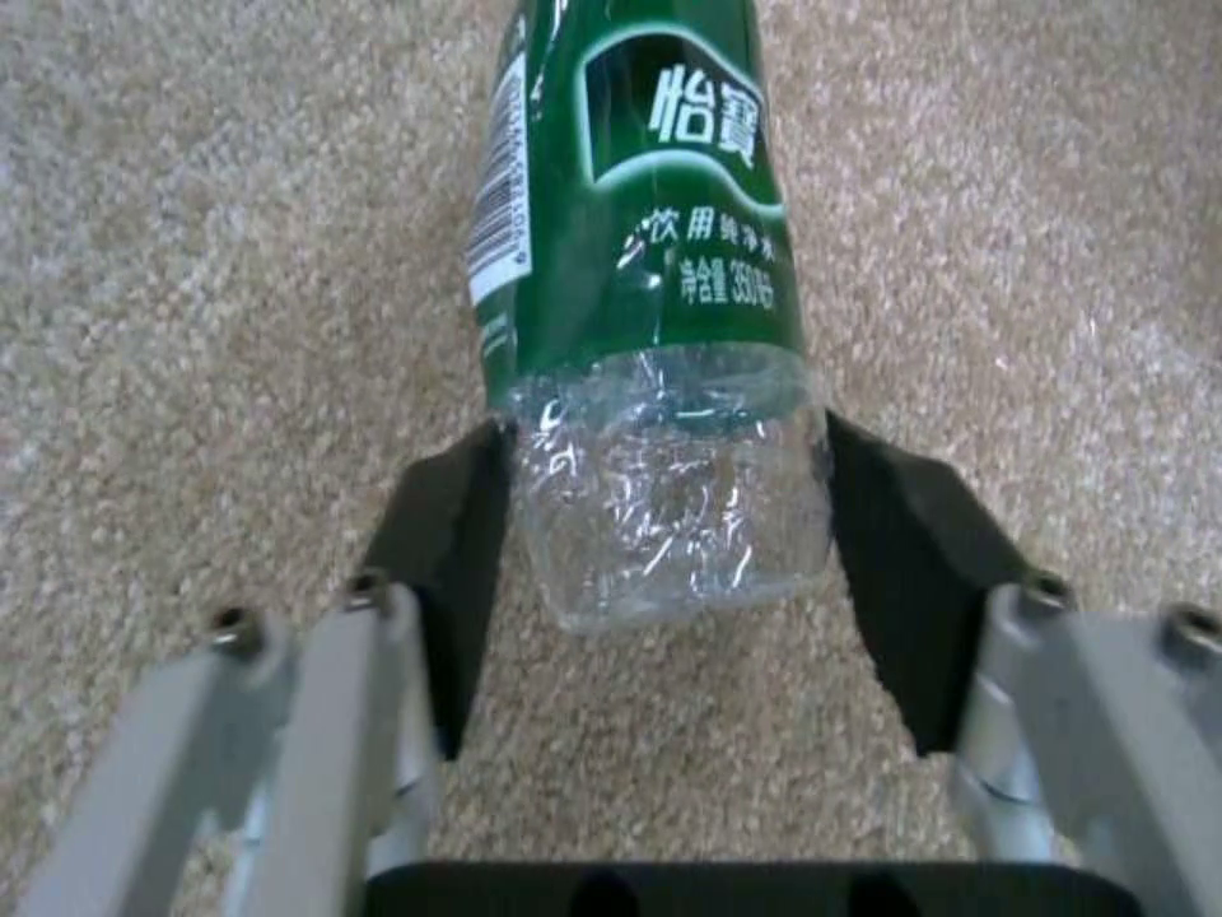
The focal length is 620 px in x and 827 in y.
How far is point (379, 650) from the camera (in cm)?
7.4
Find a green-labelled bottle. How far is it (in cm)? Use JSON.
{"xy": [634, 288], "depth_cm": 10.6}
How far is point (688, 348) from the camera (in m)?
0.10
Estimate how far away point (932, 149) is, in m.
0.21
